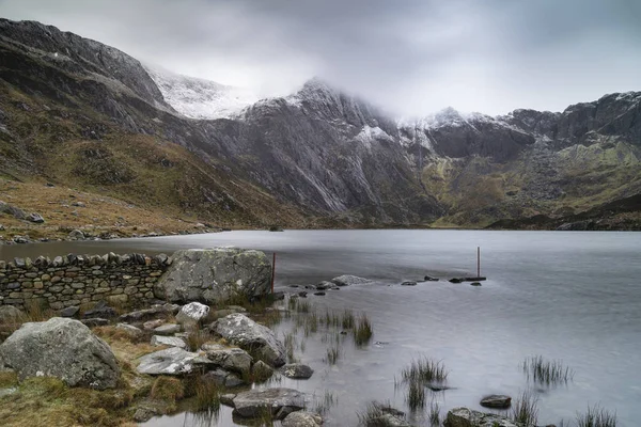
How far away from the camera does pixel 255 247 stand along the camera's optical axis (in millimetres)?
67312

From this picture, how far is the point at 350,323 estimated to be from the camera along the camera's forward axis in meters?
17.3

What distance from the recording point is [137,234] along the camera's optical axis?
77500mm

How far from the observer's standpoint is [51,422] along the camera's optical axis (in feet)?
22.5

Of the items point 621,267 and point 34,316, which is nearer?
point 34,316

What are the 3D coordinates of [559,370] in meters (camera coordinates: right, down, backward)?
(7.67, 5.06, -11.89)

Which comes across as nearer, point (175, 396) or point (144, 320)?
point (175, 396)

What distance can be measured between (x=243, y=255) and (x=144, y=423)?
13771mm

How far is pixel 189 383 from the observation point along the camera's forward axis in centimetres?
944

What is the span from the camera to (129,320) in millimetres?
15422

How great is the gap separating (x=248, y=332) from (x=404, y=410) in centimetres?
604

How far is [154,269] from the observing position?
1992 cm

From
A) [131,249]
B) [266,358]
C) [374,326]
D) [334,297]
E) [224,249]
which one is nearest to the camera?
[266,358]

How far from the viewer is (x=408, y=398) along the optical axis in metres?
9.67

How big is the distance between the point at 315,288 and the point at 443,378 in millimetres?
18204

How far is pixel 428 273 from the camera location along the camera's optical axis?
4072 centimetres

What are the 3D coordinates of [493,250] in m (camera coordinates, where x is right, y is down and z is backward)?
(36.08, 7.71, -77.38)

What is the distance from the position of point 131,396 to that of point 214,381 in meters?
1.96

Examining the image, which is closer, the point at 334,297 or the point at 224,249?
the point at 224,249

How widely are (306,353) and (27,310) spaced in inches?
484

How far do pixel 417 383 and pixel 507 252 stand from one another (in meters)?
69.7

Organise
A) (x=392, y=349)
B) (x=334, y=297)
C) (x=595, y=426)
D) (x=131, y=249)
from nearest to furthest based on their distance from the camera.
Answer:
(x=595, y=426), (x=392, y=349), (x=334, y=297), (x=131, y=249)

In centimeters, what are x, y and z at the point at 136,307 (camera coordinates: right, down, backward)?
(-895, 459, -1797)
